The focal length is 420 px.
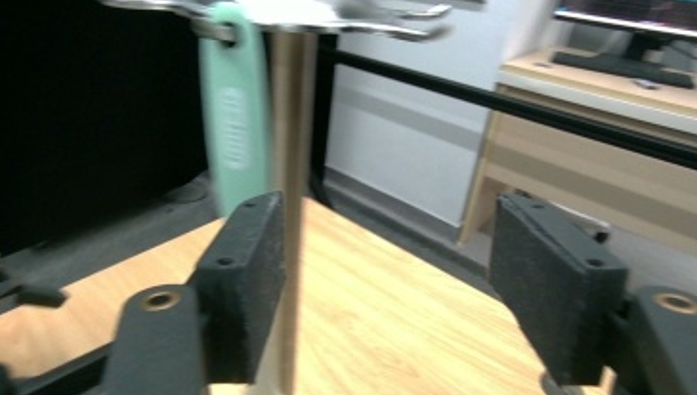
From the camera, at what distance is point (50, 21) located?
1.118m

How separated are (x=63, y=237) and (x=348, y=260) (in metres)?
1.317

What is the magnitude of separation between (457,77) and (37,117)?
4.308 feet

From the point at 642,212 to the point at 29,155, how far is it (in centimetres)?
185.3

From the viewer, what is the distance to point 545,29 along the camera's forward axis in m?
1.554

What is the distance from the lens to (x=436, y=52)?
146.0cm

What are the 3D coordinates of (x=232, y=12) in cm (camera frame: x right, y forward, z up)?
(-3.2, 11.5, 5.1)

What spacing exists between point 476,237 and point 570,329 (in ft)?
5.805

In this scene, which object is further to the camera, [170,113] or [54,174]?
[170,113]

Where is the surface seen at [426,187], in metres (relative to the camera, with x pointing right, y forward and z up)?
(0.320, 1.696, 0.039)

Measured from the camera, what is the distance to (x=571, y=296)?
0.071 meters

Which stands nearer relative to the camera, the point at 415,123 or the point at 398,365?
the point at 398,365

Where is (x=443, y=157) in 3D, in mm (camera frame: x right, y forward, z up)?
(369, 1599, 155)

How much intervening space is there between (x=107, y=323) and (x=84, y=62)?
1.031 m

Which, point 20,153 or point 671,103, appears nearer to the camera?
point 671,103

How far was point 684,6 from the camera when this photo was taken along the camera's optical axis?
1.317 m

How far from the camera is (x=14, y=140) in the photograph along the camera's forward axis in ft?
3.843

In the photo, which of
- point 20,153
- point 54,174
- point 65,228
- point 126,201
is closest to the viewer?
point 20,153

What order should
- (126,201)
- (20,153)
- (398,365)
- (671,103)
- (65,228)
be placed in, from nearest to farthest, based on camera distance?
(398,365), (671,103), (20,153), (65,228), (126,201)

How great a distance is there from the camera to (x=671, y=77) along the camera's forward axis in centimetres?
131.4

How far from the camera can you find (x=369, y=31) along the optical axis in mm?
136

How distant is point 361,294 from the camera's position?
0.583 metres

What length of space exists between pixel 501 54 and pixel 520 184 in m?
0.460
